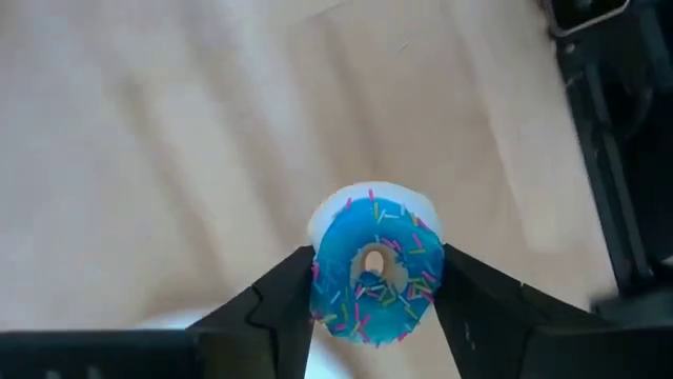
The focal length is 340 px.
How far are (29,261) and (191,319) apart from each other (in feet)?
0.341

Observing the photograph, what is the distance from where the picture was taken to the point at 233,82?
0.185 metres

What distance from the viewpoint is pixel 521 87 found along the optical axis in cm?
18.5

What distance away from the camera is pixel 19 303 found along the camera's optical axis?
8.16 inches

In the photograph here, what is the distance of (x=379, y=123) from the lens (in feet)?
0.619

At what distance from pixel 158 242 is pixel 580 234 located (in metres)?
0.251

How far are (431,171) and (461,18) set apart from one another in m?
0.082

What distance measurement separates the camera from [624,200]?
196 millimetres

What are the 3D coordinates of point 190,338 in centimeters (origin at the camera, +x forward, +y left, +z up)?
(3.5, 1.5, -1.5)

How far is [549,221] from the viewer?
198 millimetres

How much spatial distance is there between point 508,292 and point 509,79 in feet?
0.496

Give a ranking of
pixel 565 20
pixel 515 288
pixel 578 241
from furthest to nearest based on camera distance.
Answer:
pixel 578 241, pixel 565 20, pixel 515 288

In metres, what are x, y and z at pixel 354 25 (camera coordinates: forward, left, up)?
(0.180, -0.008, 0.088)

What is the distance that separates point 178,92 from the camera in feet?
0.609

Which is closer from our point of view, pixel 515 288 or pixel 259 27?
pixel 515 288

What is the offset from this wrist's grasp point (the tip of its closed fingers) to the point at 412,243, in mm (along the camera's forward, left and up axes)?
(-21, -9, 6)

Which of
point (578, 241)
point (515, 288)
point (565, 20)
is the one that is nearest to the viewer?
point (515, 288)

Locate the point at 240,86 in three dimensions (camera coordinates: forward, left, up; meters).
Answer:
(0.185, 0.054, 0.058)

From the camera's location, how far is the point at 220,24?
0.180 metres

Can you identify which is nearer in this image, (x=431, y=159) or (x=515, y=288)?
(x=515, y=288)

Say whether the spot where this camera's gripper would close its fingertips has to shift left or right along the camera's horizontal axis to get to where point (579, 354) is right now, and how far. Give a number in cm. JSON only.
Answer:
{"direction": "right", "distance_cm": 2.4}

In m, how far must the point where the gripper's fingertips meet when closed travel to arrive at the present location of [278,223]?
0.100

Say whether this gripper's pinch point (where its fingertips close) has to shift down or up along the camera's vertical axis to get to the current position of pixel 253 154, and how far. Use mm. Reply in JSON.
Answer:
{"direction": "up", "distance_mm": 41}

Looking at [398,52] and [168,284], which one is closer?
[398,52]

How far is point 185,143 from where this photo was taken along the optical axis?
0.625 feet

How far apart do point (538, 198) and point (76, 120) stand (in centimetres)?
26.7

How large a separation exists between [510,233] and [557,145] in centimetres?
5.6
